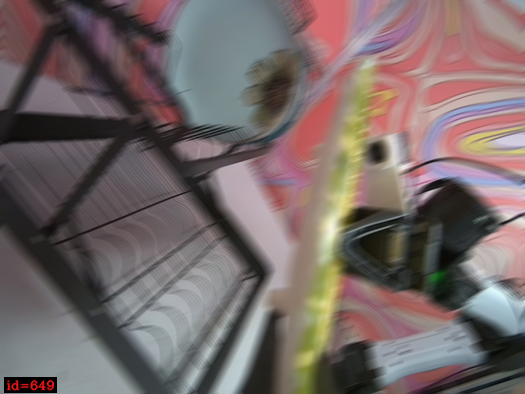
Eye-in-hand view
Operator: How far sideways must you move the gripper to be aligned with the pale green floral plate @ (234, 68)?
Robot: left 6.9cm
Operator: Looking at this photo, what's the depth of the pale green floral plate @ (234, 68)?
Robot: approximately 31.8cm
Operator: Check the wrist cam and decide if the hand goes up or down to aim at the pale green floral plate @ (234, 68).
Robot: up
